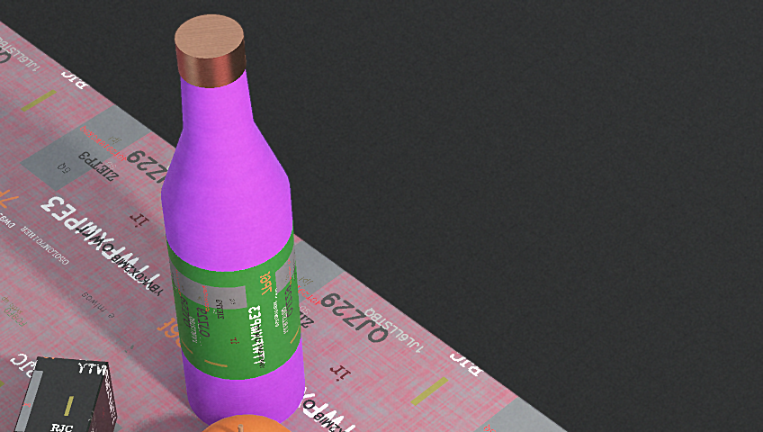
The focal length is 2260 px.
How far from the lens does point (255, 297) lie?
1.06 meters

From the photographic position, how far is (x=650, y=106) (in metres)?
2.48

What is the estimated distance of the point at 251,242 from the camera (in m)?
1.03

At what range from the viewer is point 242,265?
1041 mm

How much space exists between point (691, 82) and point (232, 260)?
153.0 cm

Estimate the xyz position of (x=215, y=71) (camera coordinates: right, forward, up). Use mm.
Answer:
(-72, 978, 63)

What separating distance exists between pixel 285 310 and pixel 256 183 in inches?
3.28

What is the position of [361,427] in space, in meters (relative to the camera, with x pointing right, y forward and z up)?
(-0.010, 1.123, -0.105)

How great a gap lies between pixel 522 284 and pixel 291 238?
1238mm

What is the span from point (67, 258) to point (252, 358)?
173 mm

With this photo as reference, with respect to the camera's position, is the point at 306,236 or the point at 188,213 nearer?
the point at 188,213

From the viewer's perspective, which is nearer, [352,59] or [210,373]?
[210,373]

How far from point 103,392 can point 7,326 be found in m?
0.10

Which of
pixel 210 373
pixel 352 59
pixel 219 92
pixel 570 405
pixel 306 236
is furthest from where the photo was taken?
pixel 352 59

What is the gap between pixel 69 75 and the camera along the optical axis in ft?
4.34

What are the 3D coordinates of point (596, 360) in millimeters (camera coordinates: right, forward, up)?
(210, 2209, -141)

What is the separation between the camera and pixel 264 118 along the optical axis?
247.9 centimetres

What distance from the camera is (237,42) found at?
97.9 centimetres

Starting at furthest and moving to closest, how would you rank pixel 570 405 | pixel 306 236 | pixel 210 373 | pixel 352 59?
pixel 352 59
pixel 306 236
pixel 570 405
pixel 210 373

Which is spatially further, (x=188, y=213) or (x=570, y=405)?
(x=570, y=405)

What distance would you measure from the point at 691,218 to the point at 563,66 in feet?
0.90

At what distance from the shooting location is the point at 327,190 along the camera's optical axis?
94.23 inches

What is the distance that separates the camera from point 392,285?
2290mm
